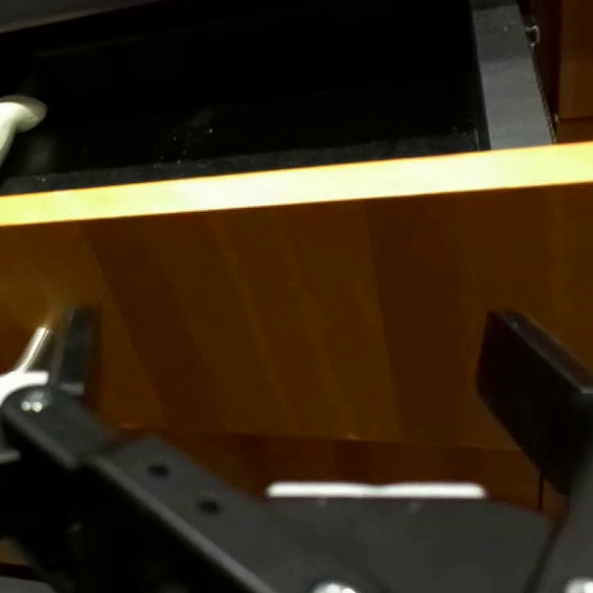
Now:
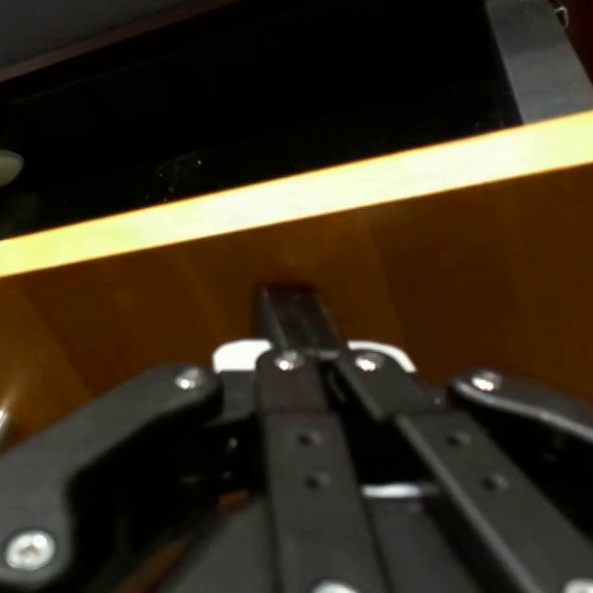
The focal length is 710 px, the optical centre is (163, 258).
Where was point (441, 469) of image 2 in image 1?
on the gripper
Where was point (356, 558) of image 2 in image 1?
on the gripper
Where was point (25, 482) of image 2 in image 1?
on the gripper
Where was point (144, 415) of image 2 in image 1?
on the gripper
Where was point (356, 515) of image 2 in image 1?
on the gripper
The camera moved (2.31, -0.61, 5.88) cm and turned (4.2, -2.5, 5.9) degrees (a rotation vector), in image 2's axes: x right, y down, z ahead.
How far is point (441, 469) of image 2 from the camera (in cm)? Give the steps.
In image 1: it moves with the camera, so can't triangulate
Depth by eye ≈ 9.2 cm
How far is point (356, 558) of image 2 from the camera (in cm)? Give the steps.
In image 1: it moves with the camera, so can't triangulate
Depth by eye ≈ 7.3 cm
